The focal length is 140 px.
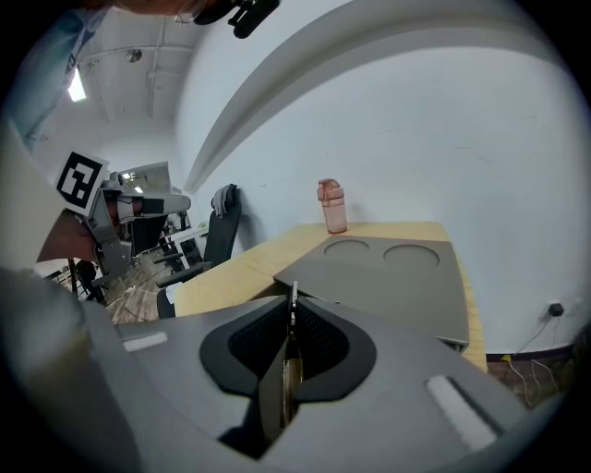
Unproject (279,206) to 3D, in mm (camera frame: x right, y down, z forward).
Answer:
(-99, -159, 821)

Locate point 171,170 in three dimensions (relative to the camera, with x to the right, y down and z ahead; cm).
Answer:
(-245.9, -123.7, 207.1)

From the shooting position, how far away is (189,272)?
565mm

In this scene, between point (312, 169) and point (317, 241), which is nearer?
point (317, 241)

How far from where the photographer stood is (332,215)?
465 mm

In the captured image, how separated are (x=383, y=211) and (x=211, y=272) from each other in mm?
624

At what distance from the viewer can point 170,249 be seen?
2154mm

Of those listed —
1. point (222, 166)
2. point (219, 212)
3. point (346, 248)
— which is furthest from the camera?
point (222, 166)

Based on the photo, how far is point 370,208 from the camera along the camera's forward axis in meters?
0.492

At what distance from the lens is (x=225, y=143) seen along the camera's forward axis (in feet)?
3.249

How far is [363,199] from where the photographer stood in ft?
1.636

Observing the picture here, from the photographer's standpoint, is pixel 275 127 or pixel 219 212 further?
pixel 219 212

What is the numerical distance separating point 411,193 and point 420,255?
1.093 ft

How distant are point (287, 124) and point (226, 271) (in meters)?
0.697

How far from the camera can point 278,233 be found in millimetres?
912

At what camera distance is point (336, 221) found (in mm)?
467

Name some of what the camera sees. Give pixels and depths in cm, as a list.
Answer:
- pink bottle (331, 208): 45.6 cm

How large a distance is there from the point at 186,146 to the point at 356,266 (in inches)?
89.48
